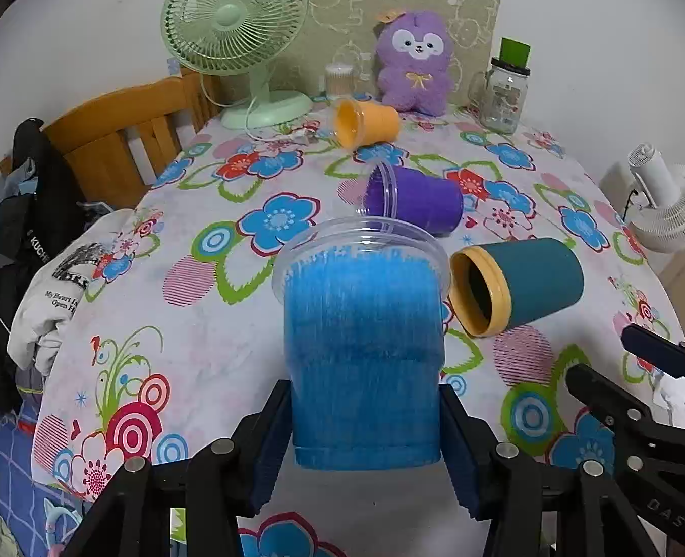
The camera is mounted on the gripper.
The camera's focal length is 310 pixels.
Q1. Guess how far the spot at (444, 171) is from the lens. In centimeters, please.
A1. That's 37 cm.

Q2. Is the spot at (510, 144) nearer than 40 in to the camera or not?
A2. Yep

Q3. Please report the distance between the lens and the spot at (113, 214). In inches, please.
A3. 22 in or so.

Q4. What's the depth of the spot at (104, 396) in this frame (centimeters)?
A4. That's 18 cm.

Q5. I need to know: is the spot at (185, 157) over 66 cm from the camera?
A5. Nope

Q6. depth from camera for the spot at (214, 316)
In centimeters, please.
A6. Around 23 cm.

